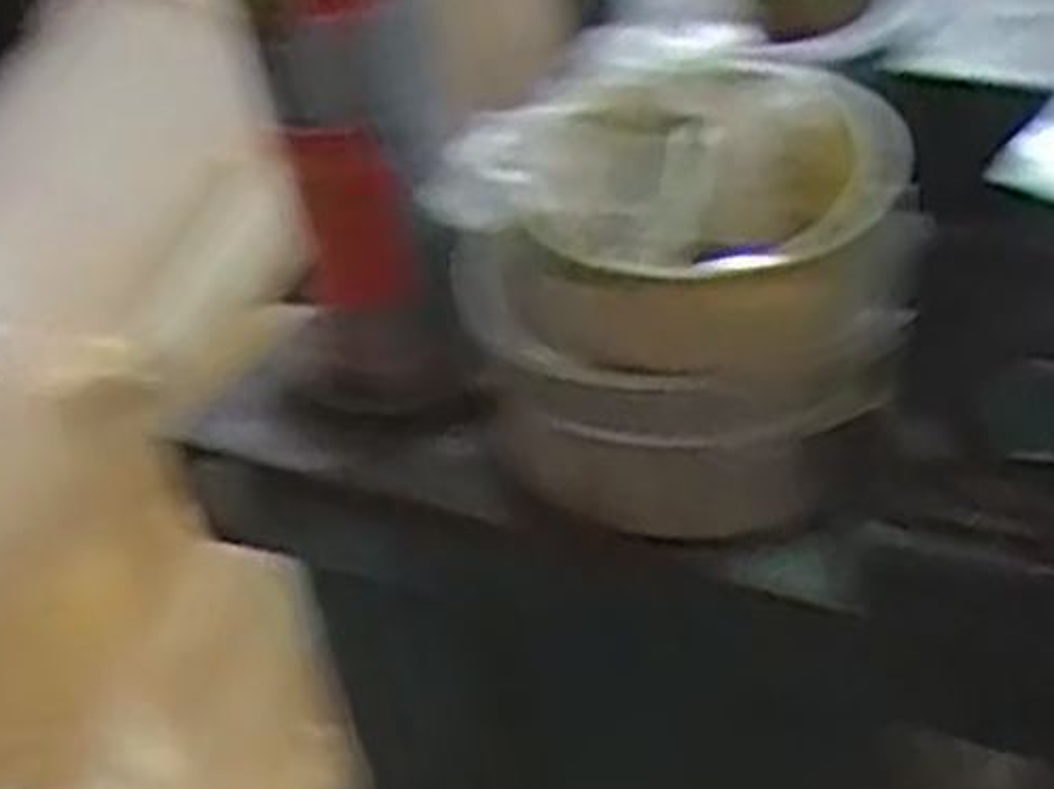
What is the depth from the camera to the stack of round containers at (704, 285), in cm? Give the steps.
Edge pixels: (678, 35), (678, 540)
Actual size across the view ≈ 16.7 cm
Size in the image = 540 - 35 = 505 px
Focal length ≈ 1560 px
Depth = focal length × actual size / size in the image = 1560 × 16.7 / 505 = 51.6 cm
